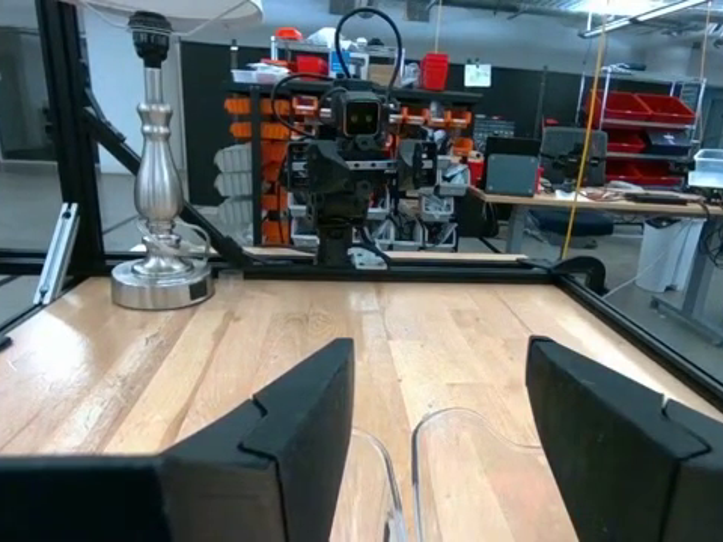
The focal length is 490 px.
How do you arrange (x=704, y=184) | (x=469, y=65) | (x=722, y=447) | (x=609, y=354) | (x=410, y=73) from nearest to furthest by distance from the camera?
1. (x=722, y=447)
2. (x=609, y=354)
3. (x=410, y=73)
4. (x=704, y=184)
5. (x=469, y=65)

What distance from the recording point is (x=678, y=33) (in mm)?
4779

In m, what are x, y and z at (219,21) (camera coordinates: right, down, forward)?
(-0.169, -0.298, 0.589)

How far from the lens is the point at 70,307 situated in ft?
1.993

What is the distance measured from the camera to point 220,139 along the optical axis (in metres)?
3.590

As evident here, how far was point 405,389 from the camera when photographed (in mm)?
457

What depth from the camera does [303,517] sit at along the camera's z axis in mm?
69

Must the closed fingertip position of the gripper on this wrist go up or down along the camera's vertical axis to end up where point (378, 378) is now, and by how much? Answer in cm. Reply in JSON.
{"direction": "down", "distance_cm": 8.6}

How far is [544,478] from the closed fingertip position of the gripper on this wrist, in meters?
0.296

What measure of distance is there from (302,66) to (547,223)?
1.630 meters

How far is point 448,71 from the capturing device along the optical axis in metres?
2.147

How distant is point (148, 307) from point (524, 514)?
486mm

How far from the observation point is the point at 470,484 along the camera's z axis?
0.340m

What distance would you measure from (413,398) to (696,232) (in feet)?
11.088

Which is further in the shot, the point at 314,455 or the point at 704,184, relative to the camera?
the point at 704,184

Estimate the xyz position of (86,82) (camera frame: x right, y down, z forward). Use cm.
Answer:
(-35.6, -24.6, 65.1)

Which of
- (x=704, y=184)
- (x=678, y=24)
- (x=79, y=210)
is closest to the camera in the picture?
(x=79, y=210)

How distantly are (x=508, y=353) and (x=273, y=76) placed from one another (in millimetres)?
2111

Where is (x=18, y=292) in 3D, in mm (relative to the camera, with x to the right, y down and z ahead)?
(-480, 31, 708)

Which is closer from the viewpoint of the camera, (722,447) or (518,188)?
(722,447)

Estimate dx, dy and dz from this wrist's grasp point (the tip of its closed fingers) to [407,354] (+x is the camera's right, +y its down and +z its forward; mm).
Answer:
(33, 71, 414)

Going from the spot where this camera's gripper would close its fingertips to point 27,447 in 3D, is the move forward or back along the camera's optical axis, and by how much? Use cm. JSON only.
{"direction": "forward", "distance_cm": 25.7}

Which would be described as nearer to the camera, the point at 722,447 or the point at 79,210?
the point at 722,447

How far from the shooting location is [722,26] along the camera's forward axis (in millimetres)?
4663

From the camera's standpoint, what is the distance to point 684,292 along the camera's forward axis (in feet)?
10.069

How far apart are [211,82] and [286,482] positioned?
12.695 ft

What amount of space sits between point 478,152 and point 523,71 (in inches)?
110.63
